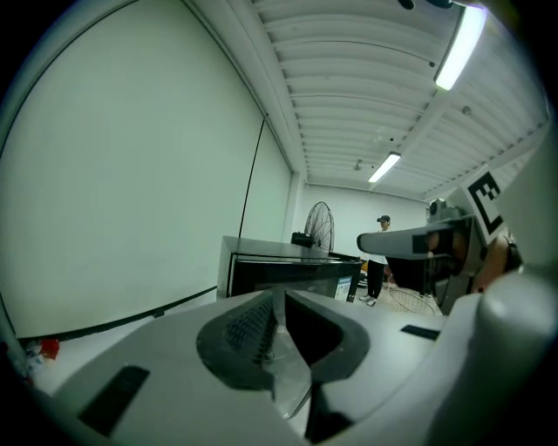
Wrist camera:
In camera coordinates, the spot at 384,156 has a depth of 207 centimeters.
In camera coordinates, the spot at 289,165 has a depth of 288 centimeters.
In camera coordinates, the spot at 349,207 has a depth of 373 centimeters.
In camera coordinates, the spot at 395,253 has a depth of 10 centimeters.
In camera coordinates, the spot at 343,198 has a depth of 379 centimeters.
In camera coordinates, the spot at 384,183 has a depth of 314 centimeters.
